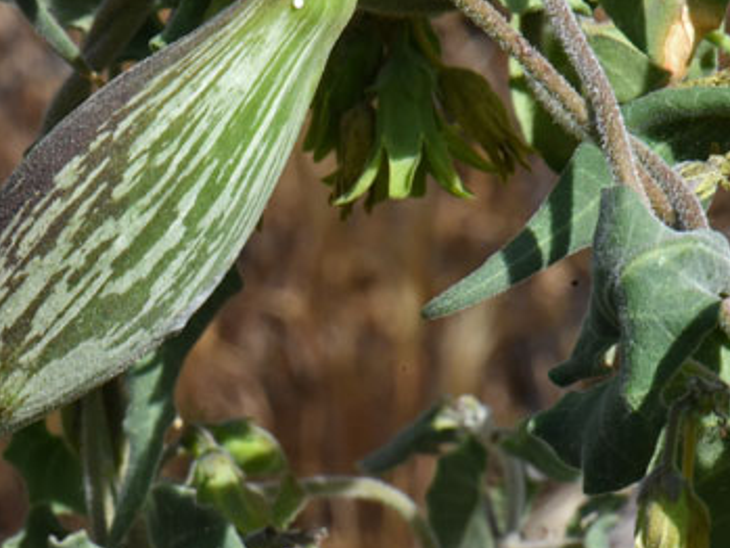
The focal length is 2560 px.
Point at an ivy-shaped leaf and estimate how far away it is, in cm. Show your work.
Pixel: (645, 335)
Endpoints: (584, 490), (670, 229)
Apparent size = sqrt((670 - 584)^2 + (490 - 229)^2) = 275 px
Actual size ≈ 2.8 cm
Depth = focal length * actual size / apparent size = 2560 * 2.8 / 275 = 26.1 cm
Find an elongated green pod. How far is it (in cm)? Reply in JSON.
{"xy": [82, 249], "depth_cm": 26.0}
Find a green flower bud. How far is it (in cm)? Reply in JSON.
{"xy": [670, 542], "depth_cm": 27.5}
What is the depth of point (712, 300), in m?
0.26
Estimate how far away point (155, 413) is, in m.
0.33
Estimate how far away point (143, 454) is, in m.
0.33
